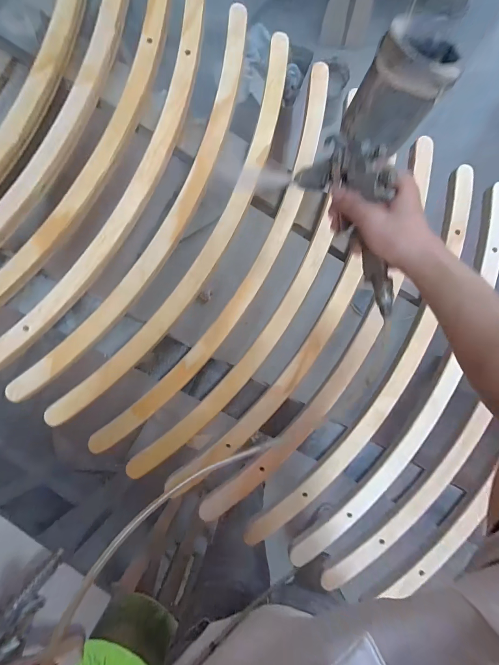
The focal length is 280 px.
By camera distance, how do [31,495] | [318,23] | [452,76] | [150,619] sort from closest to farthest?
[452,76], [150,619], [31,495], [318,23]

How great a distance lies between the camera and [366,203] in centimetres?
29.8

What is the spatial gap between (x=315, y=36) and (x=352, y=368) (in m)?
1.777

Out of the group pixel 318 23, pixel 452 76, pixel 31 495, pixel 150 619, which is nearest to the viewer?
pixel 452 76

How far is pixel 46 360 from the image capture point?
1.750 feet

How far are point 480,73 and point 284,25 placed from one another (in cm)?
97.6

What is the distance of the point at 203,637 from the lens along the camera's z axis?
17.22 inches

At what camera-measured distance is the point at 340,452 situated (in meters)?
0.565

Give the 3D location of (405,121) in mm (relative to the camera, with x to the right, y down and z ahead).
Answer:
(159, -214, 288)

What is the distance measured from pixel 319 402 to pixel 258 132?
551mm

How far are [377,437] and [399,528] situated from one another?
0.600ft

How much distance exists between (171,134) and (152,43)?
7.28 inches

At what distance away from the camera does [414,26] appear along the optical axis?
1.361m

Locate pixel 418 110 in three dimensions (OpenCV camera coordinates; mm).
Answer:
(166, -218, 278)

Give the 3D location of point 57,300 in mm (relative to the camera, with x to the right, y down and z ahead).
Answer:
(-367, -61, 539)

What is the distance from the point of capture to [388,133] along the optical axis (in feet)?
0.977

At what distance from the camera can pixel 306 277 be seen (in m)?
0.561

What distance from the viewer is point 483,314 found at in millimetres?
273

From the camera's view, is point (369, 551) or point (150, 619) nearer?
point (369, 551)

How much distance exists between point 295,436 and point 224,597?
37.3 cm

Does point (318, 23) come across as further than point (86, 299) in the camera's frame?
Yes

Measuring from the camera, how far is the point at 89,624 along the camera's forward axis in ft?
1.665

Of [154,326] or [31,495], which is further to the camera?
[31,495]
